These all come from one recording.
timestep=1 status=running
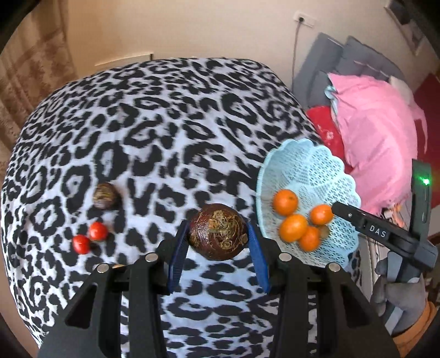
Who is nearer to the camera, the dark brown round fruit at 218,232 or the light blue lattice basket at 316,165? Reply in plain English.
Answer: The dark brown round fruit at 218,232 and the light blue lattice basket at 316,165 differ in depth, and the closer of them is the dark brown round fruit.
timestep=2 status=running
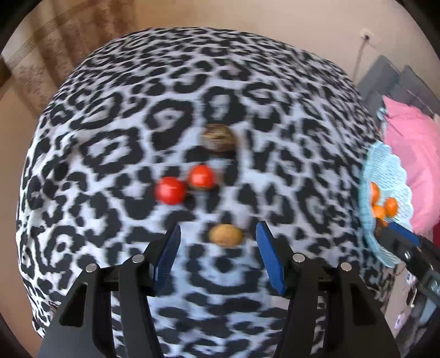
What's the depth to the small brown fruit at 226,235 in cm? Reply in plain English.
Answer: Measured from the camera, the small brown fruit at 226,235 is 15.5 centimetres away.
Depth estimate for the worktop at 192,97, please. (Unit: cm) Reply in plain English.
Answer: The camera sees the worktop at 192,97 at a depth of 21.5 centimetres.
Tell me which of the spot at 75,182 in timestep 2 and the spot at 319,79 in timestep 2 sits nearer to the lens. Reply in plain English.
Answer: For the spot at 75,182 in timestep 2 versus the spot at 319,79 in timestep 2, closer to the camera is the spot at 75,182 in timestep 2.
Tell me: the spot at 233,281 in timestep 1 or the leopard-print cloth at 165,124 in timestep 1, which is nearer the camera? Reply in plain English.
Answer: The spot at 233,281 in timestep 1 and the leopard-print cloth at 165,124 in timestep 1 differ in depth, and the closer of them is the spot at 233,281 in timestep 1.
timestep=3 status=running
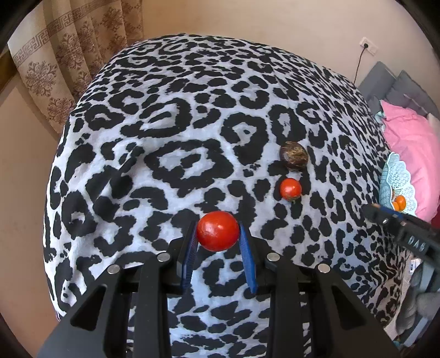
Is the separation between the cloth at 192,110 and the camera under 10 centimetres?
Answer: no
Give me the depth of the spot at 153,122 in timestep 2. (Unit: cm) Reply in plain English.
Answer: From where the picture was taken, the spot at 153,122 in timestep 2 is about 20.0 centimetres away.
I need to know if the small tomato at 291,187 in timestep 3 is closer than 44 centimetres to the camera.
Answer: yes
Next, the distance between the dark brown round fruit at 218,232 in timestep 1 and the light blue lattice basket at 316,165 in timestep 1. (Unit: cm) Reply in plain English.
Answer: The straight-line distance between the dark brown round fruit at 218,232 in timestep 1 and the light blue lattice basket at 316,165 in timestep 1 is 25.3 centimetres.
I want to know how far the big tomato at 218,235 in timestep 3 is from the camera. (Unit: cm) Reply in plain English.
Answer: The big tomato at 218,235 in timestep 3 appears at a camera distance of 10.4 centimetres.
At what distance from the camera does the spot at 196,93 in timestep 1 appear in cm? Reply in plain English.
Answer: Measured from the camera, the spot at 196,93 in timestep 1 is 31.2 centimetres away.
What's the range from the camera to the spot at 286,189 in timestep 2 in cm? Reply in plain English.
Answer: The camera sees the spot at 286,189 in timestep 2 at a depth of 19.8 centimetres.
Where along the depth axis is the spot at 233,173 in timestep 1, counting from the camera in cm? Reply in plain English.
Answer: The spot at 233,173 in timestep 1 is at a depth of 25.9 centimetres.
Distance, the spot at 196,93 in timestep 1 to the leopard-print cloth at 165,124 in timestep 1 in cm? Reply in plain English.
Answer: The spot at 196,93 in timestep 1 and the leopard-print cloth at 165,124 in timestep 1 are 10.6 centimetres apart.
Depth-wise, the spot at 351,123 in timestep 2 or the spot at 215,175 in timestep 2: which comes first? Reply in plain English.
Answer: In the depth comparison of the spot at 351,123 in timestep 2 and the spot at 215,175 in timestep 2, the closer one is the spot at 215,175 in timestep 2.
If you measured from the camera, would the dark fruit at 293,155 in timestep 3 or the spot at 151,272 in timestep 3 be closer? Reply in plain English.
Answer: Of the dark fruit at 293,155 in timestep 3 and the spot at 151,272 in timestep 3, the camera is closer to the spot at 151,272 in timestep 3.
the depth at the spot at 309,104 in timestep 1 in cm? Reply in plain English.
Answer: The depth of the spot at 309,104 in timestep 1 is 108.6 centimetres.
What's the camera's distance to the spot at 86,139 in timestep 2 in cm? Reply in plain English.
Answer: The estimated depth of the spot at 86,139 in timestep 2 from the camera is 17.6 centimetres.
